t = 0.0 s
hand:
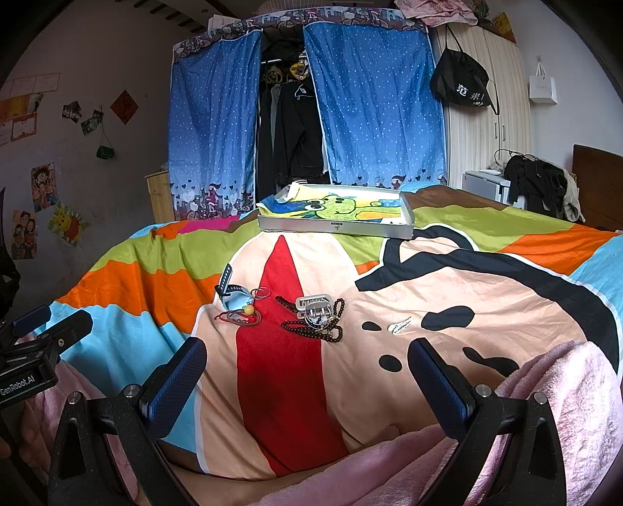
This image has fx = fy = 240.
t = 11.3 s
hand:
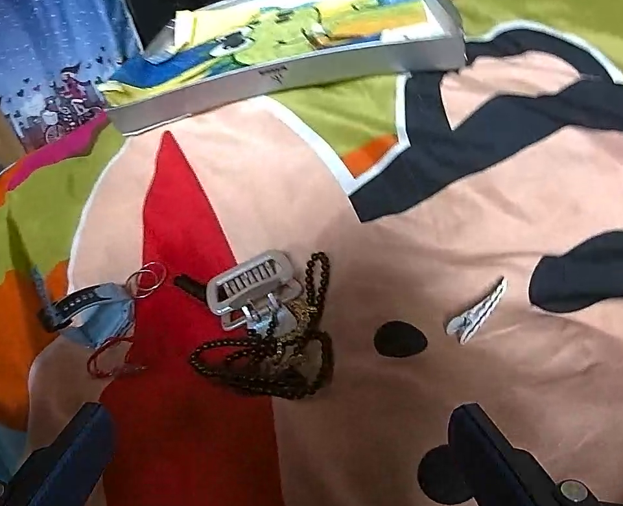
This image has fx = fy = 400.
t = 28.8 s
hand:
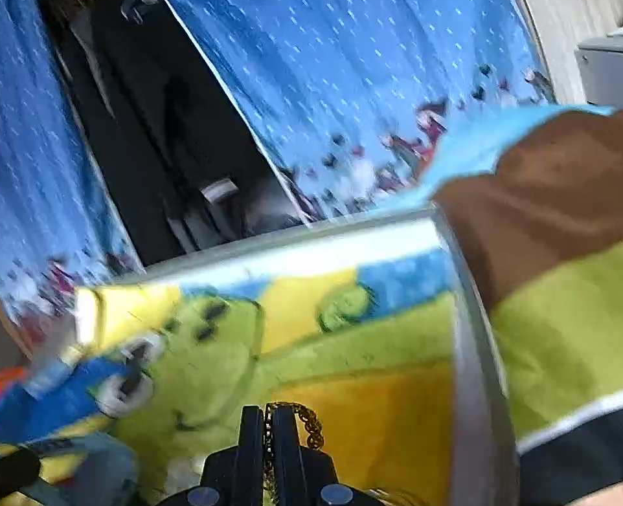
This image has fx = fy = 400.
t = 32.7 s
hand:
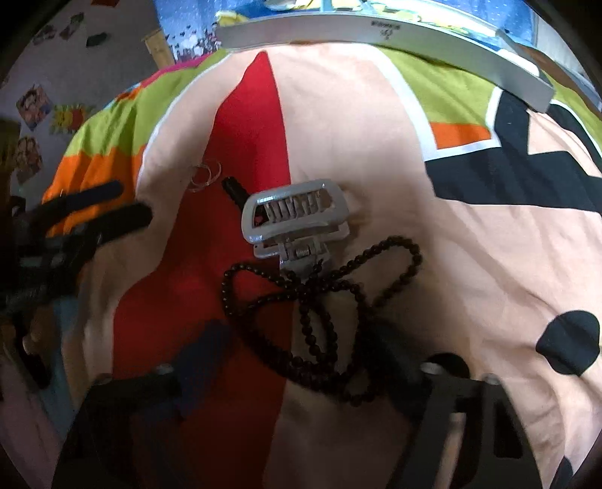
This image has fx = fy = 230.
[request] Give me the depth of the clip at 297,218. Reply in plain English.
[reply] It's roughly 12.7 cm from the lens.
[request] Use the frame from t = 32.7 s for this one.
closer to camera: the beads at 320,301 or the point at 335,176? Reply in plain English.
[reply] Pretty sure it's the beads at 320,301.
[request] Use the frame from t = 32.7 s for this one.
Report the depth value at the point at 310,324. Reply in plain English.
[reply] Approximately 12.2 cm.
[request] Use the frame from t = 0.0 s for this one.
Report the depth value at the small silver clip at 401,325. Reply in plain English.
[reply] Its depth is about 34.3 cm.
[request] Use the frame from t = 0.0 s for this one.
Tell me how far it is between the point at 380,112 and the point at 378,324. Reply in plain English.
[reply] About 114.3 cm apart.
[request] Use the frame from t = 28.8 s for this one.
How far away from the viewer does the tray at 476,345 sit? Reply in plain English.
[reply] The camera is 17.3 cm from the tray at 476,345.
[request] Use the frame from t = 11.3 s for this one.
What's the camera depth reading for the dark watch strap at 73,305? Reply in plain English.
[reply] The depth is 25.8 cm.
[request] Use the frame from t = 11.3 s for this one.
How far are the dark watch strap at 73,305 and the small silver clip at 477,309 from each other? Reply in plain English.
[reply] It's about 27.8 cm.
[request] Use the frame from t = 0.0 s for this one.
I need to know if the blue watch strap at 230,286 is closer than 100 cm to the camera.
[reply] yes
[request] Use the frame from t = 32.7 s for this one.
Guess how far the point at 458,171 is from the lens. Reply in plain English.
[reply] Its depth is about 12.4 cm.
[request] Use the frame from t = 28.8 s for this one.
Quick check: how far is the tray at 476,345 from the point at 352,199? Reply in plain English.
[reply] Straight line: 70.8 cm.
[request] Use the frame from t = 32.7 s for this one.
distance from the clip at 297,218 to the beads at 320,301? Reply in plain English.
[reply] 4.8 cm or so.
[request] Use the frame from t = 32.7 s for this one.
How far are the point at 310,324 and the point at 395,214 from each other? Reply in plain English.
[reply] About 8.4 cm.
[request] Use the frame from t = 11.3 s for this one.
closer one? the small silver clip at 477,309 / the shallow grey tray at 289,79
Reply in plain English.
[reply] The small silver clip, it seems.
